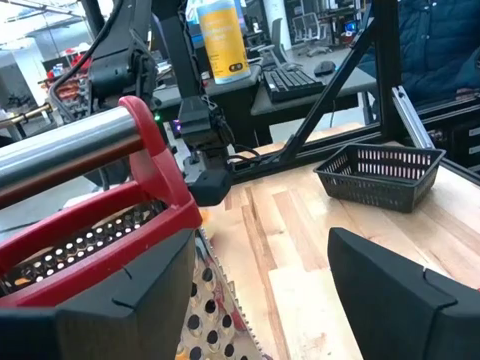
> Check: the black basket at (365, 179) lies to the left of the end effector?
No.
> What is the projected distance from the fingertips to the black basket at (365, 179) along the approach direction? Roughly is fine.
~33 centimeters.
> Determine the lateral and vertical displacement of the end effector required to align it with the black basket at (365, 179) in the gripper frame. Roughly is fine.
Right 17 centimeters, down 9 centimeters.
